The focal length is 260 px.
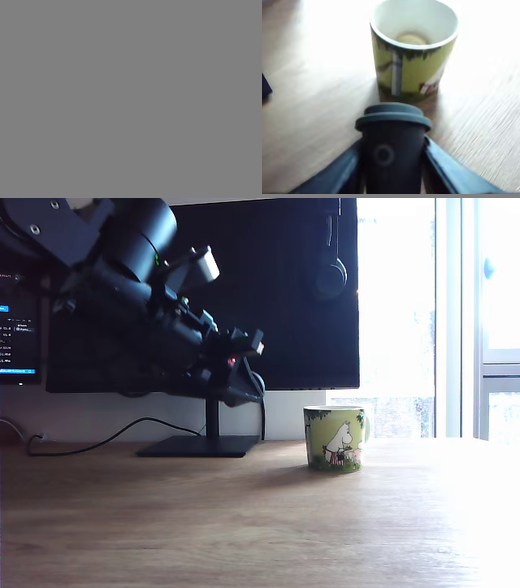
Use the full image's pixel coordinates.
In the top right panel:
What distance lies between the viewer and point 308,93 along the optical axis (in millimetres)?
274

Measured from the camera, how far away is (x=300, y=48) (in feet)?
1.040

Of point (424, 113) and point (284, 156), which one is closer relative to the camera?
point (284, 156)

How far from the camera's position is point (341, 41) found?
12.98 inches

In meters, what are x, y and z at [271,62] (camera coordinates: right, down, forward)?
(-0.143, -0.042, 0.300)

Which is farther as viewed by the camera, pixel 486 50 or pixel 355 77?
pixel 486 50

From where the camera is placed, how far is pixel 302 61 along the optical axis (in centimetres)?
30.3

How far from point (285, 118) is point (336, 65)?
0.087 metres

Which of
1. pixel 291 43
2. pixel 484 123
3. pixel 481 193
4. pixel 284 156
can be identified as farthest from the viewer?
pixel 291 43

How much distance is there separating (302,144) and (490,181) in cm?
16.8

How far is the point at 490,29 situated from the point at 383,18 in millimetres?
174

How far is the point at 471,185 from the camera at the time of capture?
0.279 feet

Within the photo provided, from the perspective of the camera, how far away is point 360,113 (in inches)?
10.25

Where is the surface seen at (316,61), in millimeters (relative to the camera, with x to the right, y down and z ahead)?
(-90, -43, 304)

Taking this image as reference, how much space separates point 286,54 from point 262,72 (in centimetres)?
3.5

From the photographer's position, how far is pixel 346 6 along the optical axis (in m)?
0.378

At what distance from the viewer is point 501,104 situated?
0.273 meters
